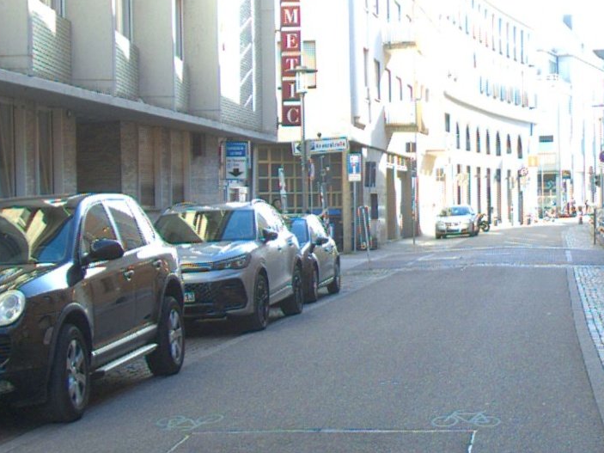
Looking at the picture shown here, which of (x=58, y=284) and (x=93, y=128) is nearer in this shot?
(x=58, y=284)

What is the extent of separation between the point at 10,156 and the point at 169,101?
19.0ft

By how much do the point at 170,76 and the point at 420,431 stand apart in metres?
16.8

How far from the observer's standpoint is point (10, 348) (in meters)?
10.3

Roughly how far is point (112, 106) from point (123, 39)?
1.88 m

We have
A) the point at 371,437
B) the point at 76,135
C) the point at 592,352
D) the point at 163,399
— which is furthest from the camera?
the point at 76,135

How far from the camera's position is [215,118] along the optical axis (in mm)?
29113

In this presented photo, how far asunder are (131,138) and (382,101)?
30036mm

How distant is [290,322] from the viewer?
18828mm

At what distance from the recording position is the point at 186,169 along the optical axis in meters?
29.0

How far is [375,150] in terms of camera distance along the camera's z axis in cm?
5261

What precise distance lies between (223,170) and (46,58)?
10.3 m

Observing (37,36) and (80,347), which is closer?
(80,347)

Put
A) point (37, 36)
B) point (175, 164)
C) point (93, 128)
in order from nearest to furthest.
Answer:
point (37, 36) → point (93, 128) → point (175, 164)

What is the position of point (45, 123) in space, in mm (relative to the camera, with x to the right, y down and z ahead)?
(-3893, -1503, 21938)

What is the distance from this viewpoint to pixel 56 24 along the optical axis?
20.7 metres

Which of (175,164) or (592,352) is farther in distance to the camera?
(175,164)

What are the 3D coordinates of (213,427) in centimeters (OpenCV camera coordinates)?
(-61, 135, 993)

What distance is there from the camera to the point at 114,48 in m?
22.0

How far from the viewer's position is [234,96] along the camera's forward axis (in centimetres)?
3202

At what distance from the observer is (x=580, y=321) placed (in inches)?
696

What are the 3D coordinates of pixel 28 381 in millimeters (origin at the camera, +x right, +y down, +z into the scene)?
(-1928, 1051, 10269)

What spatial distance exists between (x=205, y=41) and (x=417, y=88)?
4041cm
